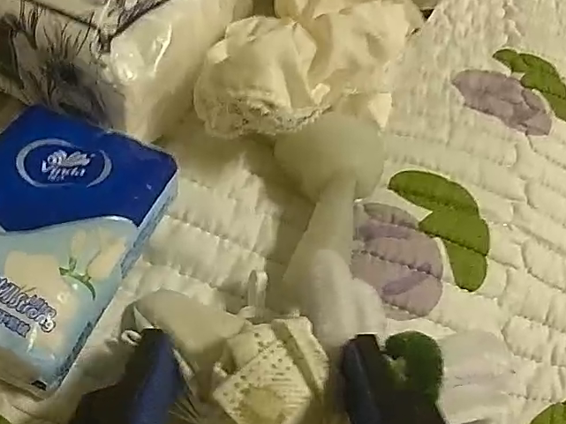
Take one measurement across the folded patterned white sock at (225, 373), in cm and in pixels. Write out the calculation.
Physical size ≈ 3.0 cm
Endpoints: (186, 418), (274, 318)
Apparent size = √((274 − 186)² + (418 − 318)²) = 133 px
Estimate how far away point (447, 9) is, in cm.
26.5
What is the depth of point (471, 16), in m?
0.265
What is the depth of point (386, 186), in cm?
18.8
